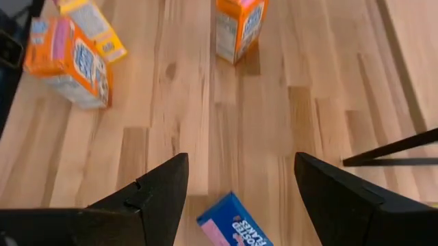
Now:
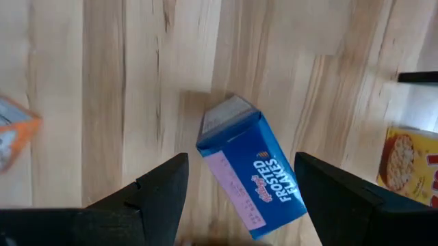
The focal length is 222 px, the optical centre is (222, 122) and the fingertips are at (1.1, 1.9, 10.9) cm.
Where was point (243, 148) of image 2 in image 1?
[223, 215]
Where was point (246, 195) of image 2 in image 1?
out of view
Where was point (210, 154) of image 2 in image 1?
[204, 222]
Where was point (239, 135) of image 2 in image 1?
[220, 207]
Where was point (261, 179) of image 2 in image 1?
[239, 236]
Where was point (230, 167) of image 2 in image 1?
[218, 229]
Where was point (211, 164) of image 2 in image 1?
[205, 230]
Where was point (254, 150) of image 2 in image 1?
[231, 216]
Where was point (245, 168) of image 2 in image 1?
[227, 229]
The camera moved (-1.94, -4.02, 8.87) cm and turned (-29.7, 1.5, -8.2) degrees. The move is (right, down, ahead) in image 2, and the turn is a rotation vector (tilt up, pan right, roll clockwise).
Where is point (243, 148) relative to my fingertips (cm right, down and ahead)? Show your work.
Match in image 1: (223, 215)
Lens distortion: small
Corrected for the turn = (223, 215) rotated by (29.7, -1.5, 8.2) degrees = (213, 94)
Parallax in y = 94 - 148 = -54 px
Pixels from centre = 94 - 122 = -28 px
Depth = (focal length · move down - pixels from centre · move ahead) / parallax = (222 · (-4.02) - (-28) · 8.87) / (-54) = (-892.44 - (-248.36)) / (-54) = -644.08 / (-54) = 11.9 cm
Right of the camera = (x - centre x) · depth / focal length = (243 - 222) · 11.9 / 222 = 1.1 cm
Down from the camera = (y - centre y) · depth / focal length = (148 - 122) · 11.9 / 222 = 1.4 cm
From the fingertips = (right, down, depth) - fingertips = (1.1, 1.4, 11.9) - (1.1, 1.9, 10.9) = (0.0, -0.5, 1.0) cm
If I closed now, would that point be between the fingertips? maybe
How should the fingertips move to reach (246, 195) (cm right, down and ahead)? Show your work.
Match in image 1: out of view, so can't triangulate
Depth by eye ≈ 12.8 cm
Right of the camera = (x - centre x) · depth / focal length = (246 - 222) · 12.8 / 222 = 1.4 cm
Down from the camera = (y - centre y) · depth / focal length = (195 - 122) · 12.8 / 222 = 4.2 cm
From the fingertips = (right, down, depth) - fingertips = (1.4, 4.2, 12.8) - (1.1, 1.9, 10.9) = (0.3, 2.3, 1.9) cm
If I closed now, would that point be between the fingertips? no
